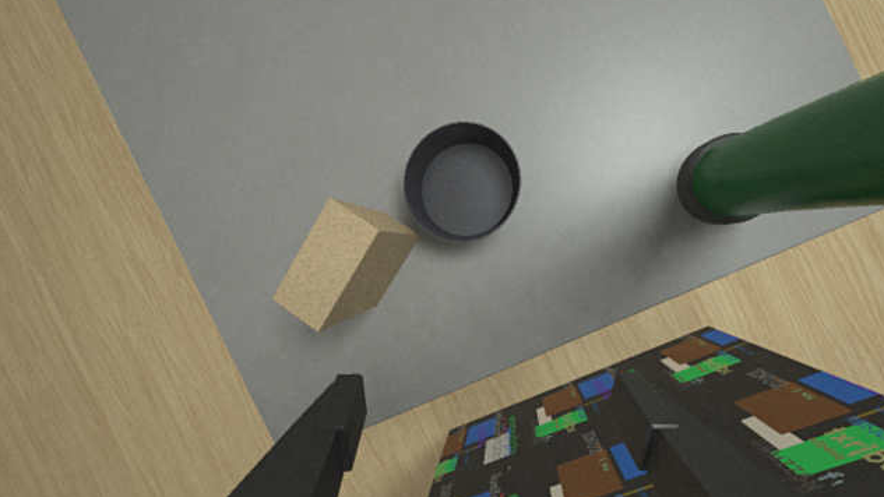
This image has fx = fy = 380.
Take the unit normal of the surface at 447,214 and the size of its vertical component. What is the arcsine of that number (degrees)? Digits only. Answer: 90
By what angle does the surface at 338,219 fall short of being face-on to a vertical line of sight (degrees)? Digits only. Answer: 0
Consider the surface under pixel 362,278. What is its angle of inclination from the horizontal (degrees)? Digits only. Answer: 90
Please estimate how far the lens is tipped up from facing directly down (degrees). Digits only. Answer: 10
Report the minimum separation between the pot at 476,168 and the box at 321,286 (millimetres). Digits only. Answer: 15
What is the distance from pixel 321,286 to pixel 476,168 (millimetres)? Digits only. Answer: 225
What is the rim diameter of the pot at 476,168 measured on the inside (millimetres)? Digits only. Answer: 120
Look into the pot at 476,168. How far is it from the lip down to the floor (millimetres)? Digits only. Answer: 50
